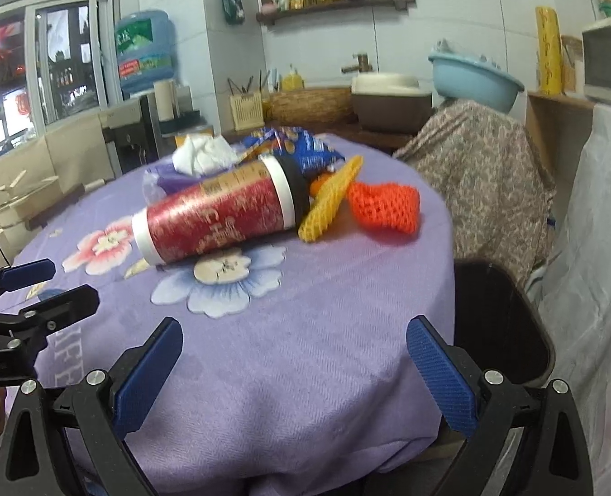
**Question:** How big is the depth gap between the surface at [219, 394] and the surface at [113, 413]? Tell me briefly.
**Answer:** The gap is 10.2 centimetres.

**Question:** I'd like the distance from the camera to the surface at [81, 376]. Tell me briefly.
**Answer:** Around 15.6 centimetres.

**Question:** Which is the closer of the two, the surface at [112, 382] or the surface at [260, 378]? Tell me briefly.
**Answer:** The surface at [112, 382], by the look of it.

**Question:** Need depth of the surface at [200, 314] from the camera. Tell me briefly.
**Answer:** It's about 22.0 centimetres away.

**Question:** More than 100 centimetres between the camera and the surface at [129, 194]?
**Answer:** no

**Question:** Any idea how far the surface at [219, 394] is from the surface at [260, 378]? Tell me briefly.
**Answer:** Looks like 3.0 centimetres.

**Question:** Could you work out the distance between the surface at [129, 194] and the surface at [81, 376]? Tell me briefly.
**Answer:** About 43.5 centimetres, straight-line.

